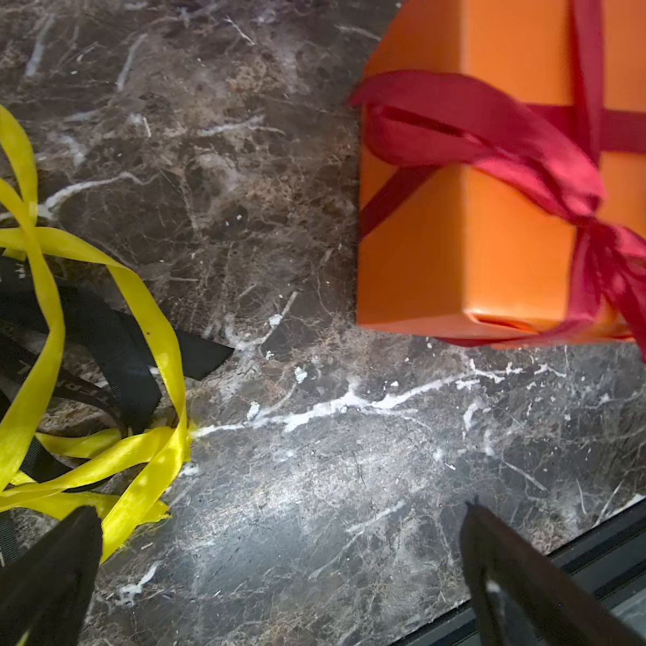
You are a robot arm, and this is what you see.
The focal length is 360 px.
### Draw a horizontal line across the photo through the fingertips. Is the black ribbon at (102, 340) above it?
yes

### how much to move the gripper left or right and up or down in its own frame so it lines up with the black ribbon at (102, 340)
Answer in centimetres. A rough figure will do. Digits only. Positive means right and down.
(-11, 2)

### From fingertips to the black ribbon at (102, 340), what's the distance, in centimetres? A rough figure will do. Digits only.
17

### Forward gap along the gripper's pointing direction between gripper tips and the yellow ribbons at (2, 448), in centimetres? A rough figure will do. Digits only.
7

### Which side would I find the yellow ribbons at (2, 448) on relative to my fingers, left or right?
left

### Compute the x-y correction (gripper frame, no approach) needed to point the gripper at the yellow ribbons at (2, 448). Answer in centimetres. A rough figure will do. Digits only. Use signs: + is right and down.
(-14, 4)

